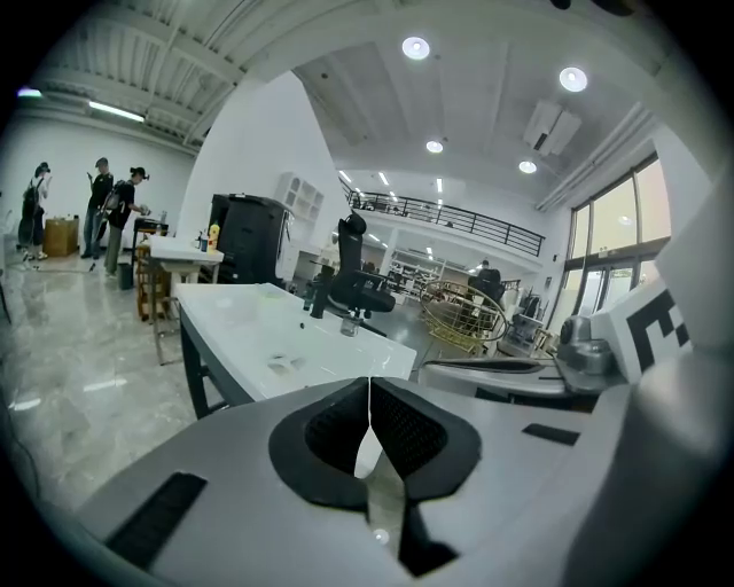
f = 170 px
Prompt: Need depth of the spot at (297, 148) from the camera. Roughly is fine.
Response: 250cm

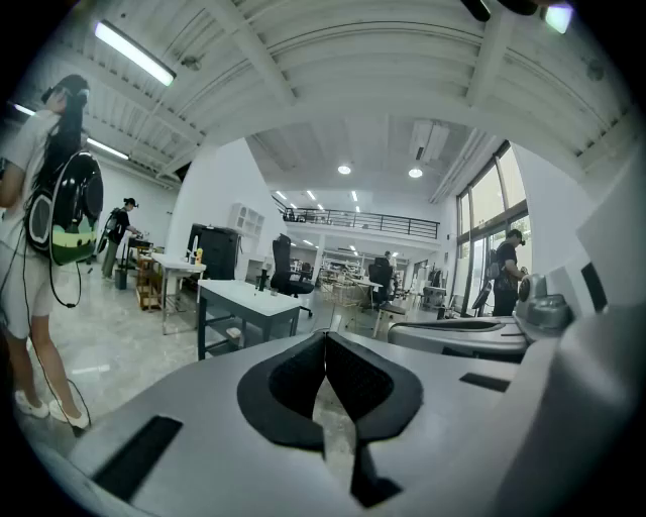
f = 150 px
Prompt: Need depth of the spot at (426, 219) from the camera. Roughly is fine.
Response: 611cm

